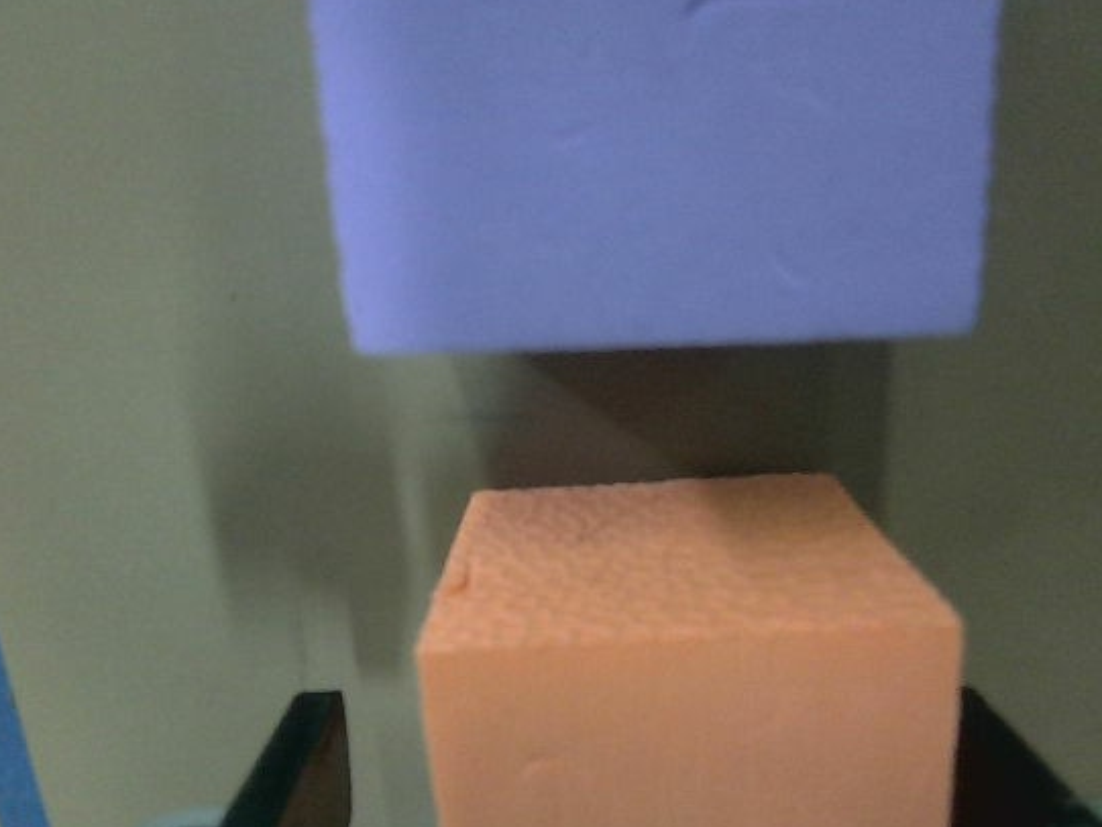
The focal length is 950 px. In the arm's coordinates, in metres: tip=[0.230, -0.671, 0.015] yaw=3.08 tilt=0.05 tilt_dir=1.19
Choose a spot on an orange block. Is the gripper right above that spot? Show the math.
Orange block: pixel (689, 687)
Where the gripper would land: (633, 709)
Error right in the picture ≈ 0.004 m
Error up in the picture ≈ 0.028 m
Picture right, in the arm's axes = (cos(yaw), sin(yaw)) = (cos(3.08), sin(3.08)) = (-0.998, 0.062)
Picture up, in the arm's axes = (-sin(yaw), cos(yaw)) = (-0.062, -0.998)
Move = error right · picture right + error up · picture up = 0.004 · (-0.998, 0.062) + 0.028 · (-0.062, -0.998) = (-0.006, -0.028) m
Target = tip + move = (0.230, -0.671) + (-0.006, -0.028) = (0.224, -0.699) m
Distance to move = √((-0.006)² + (-0.028)²) = 0.029 m
Lined up (within 0.02 m)? 0.029 ≥ 0.02, so no
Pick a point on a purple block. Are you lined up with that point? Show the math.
Purple block: pixel (660, 168)
Where the gripper would land: (633, 709)
Error right in the picture ≈ 0.001 m
Error up in the picture ≈ 0.083 m
Picture right, in the arm's axes = (cos(yaw), sin(yaw)) = (cos(3.08), sin(3.08)) = (-0.998, 0.062)
Picture up, in the arm's axes = (-sin(yaw), cos(yaw)) = (-0.062, -0.998)
Move = error right · picture right + error up · picture up = 0.001 · (-0.998, 0.062) + 0.083 · (-0.062, -0.998) = (-0.006, -0.083) m
Target = tip + move = (0.230, -0.671) + (-0.006, -0.083) = (0.224, -0.754) m
Distance to move = √((-0.006)² + (-0.083)²) = 0.083 m
Lined up (within 0.02 m)? 0.083 ≥ 0.02, so no
